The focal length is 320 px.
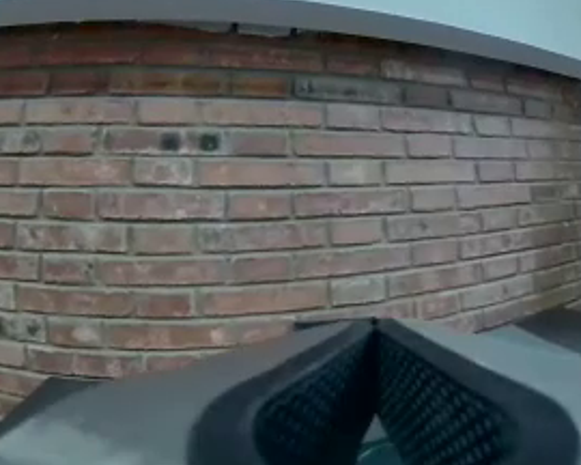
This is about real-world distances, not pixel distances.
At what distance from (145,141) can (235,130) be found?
165mm

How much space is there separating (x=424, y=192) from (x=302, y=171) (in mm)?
263

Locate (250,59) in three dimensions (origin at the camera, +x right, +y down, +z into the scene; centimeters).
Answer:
(-8.7, -32.6, 56.9)

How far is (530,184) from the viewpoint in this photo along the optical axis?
2.192ft

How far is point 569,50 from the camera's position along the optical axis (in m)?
0.51

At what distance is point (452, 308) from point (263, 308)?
40.0 centimetres

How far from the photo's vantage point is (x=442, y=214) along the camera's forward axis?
0.64m

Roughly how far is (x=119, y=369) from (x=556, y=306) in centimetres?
100.8

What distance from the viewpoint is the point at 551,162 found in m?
0.67

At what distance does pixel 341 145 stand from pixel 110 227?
1.478 ft

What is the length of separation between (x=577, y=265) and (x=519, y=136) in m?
0.42

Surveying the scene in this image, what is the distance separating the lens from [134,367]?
600 millimetres

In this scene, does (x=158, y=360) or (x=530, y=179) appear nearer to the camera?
(x=158, y=360)

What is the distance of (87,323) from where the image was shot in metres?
0.58

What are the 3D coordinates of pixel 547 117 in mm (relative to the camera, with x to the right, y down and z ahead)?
(689, -283, 662)

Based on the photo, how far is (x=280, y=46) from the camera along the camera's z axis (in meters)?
0.57

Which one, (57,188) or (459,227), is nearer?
(57,188)

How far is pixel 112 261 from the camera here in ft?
1.91

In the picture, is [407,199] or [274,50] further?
[407,199]

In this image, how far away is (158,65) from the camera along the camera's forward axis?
0.55m

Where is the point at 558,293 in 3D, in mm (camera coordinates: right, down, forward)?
(692, 205, 703)
